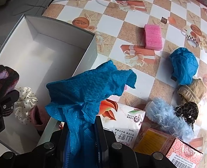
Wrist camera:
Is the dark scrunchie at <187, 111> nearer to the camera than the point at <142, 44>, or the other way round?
dark scrunchie at <187, 111>
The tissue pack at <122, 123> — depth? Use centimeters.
24.3
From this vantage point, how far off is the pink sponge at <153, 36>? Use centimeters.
32.4
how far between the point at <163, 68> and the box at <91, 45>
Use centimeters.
20.2
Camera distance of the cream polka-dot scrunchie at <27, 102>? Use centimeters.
27.2
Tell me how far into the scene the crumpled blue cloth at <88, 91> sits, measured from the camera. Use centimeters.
10.3
